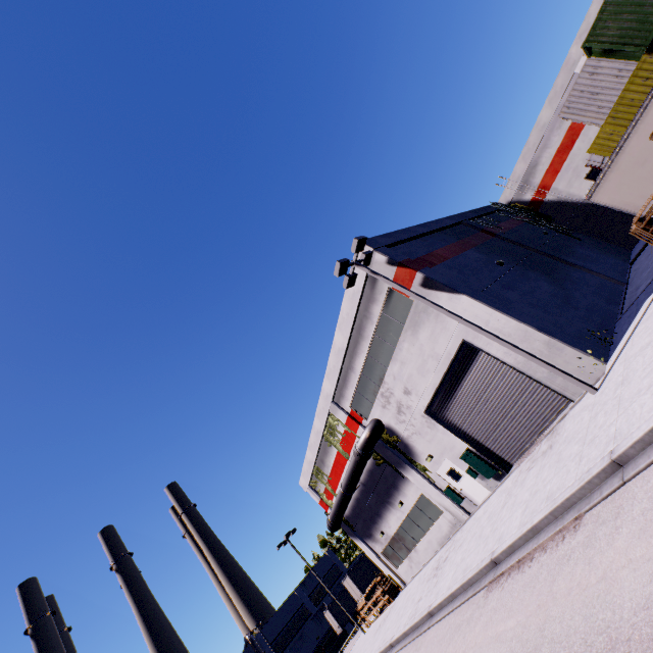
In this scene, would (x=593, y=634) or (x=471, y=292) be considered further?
(x=471, y=292)

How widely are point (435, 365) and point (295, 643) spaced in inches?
1980

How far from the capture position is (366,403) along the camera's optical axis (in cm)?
2025

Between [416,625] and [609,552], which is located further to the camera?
[416,625]

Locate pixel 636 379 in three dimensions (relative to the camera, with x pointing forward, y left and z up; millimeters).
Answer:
(7797, -7395, -1255)

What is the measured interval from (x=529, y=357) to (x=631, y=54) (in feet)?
61.9

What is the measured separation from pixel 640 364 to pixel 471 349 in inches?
260

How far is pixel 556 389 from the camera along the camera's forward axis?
41.2ft

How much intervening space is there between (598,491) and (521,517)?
10.6 ft

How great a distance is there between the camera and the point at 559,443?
10266mm

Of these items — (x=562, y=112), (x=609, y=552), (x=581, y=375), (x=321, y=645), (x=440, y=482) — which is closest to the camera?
(x=609, y=552)

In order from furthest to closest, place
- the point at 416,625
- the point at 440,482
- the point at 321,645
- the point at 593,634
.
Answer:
the point at 321,645, the point at 440,482, the point at 416,625, the point at 593,634

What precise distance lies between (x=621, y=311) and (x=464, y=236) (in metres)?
9.15

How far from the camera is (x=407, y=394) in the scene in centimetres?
1762

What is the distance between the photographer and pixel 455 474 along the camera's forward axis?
17422mm

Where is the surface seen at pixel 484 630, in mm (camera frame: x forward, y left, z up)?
(7531, -3636, -7002)

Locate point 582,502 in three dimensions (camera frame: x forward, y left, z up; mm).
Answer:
(6871, -5379, -3704)

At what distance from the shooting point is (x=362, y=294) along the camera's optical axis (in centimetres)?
1728

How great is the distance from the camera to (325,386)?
2180cm

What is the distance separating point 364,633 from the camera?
27109mm

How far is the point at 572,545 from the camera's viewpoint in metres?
6.29

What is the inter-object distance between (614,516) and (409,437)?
13344 mm

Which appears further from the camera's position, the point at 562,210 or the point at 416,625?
the point at 562,210
